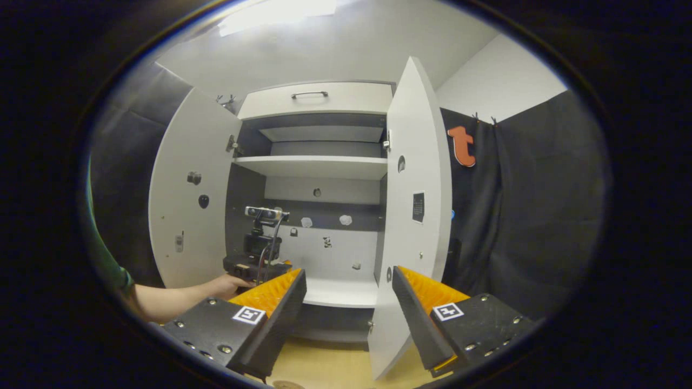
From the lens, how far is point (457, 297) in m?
0.08

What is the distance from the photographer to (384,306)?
0.32 m

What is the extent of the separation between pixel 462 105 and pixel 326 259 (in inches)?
80.56

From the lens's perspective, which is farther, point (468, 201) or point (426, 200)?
point (468, 201)

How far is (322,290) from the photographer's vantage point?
490 mm

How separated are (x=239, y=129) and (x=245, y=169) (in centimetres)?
17.0

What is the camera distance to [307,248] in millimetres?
710

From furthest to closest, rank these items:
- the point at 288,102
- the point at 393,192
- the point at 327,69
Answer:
the point at 327,69 → the point at 288,102 → the point at 393,192

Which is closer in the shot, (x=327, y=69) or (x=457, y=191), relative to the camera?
(x=457, y=191)

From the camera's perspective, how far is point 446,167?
0.534 feet

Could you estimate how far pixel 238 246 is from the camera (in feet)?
1.67

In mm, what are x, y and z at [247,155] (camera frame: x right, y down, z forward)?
(-369, -180, 547)

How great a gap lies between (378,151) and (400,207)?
0.50 meters

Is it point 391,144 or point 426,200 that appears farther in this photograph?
point 391,144

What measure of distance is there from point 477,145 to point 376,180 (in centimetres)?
76.2

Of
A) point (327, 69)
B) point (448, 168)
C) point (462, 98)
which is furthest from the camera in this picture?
point (327, 69)

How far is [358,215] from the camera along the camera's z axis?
0.72m

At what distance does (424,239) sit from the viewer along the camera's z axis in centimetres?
19.2

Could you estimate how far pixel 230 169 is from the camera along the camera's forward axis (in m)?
0.46

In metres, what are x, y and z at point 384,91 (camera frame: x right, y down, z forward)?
(0.127, -0.409, 0.469)

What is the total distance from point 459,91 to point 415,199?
2161 millimetres

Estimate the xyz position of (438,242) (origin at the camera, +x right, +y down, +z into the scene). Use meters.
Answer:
(0.096, 0.052, 0.157)

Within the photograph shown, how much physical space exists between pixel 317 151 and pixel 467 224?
0.90 metres
